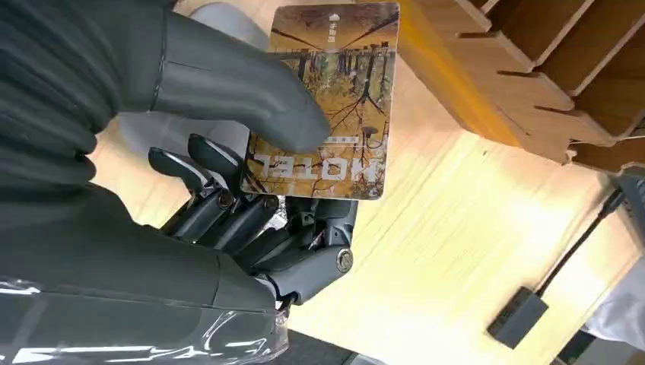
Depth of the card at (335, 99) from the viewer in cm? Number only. 12.6
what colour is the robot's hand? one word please black
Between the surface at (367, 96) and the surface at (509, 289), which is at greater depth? surface at (509, 289)
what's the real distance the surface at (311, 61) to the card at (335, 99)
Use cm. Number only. 2.1
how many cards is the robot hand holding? it's holding one card.
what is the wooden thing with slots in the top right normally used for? sorting and storing things
